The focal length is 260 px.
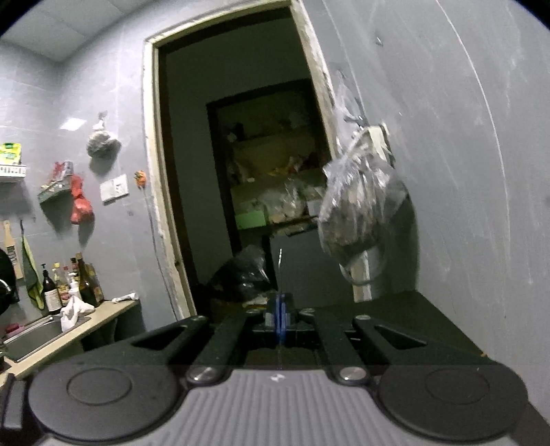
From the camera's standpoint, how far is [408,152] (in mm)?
534

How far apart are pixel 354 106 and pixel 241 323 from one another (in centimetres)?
88.2

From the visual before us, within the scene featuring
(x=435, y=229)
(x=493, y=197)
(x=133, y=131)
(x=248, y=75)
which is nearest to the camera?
(x=493, y=197)

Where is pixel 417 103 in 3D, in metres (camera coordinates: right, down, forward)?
(0.280, -0.275, 0.408)

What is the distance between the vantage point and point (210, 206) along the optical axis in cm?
208.8

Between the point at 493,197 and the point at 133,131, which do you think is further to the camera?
the point at 133,131

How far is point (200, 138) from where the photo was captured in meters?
2.027

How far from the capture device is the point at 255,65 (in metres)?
1.887

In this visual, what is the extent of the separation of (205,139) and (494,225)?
7.112 ft

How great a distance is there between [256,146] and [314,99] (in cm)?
64.8

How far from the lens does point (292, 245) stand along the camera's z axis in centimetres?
127.7

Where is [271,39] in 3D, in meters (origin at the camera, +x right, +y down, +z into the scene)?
(-0.069, -1.638, 1.620)

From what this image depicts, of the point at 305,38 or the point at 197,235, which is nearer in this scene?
the point at 305,38

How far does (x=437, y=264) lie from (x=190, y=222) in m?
1.969

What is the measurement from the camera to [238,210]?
7.127 ft

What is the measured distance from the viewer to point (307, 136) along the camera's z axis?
2.020 meters

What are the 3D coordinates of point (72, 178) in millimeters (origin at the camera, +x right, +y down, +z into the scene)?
(-1039, -305, 942)

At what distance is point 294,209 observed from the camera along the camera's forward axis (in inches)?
84.25

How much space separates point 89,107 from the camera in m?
0.905

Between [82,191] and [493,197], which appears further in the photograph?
[82,191]

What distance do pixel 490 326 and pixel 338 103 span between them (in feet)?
2.586

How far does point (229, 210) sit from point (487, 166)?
2000 millimetres

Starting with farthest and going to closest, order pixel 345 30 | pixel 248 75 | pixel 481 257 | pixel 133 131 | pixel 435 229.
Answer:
pixel 248 75 > pixel 133 131 > pixel 345 30 > pixel 435 229 > pixel 481 257
